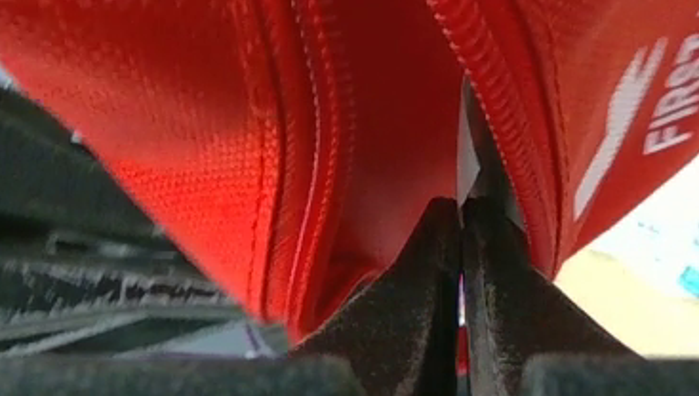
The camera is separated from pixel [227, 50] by 0.089 metres.
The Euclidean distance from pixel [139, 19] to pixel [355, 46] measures 0.023 metres.
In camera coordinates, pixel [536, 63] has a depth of 0.093 metres.
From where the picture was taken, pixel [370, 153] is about 0.105 metres away.
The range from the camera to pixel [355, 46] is 0.093 metres.
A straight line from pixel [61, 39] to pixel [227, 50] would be 0.016 metres long.
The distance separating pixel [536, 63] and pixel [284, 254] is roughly 0.042 metres.
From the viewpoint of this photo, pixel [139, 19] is 0.085 metres away.
